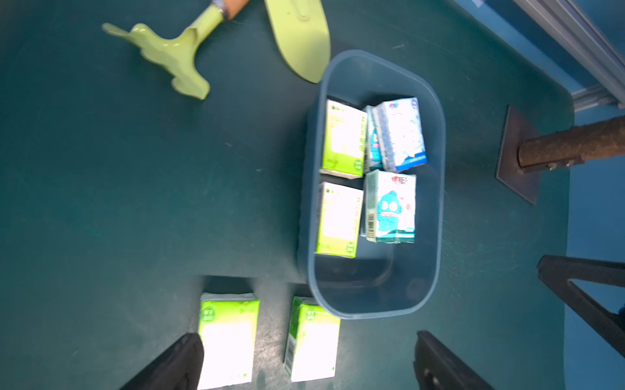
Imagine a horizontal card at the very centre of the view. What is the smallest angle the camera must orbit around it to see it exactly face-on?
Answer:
24°
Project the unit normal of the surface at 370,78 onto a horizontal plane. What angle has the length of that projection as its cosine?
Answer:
13°
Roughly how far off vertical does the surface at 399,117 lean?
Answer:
85°
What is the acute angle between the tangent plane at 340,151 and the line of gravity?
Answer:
89°
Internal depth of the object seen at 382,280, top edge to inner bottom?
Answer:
6 centimetres
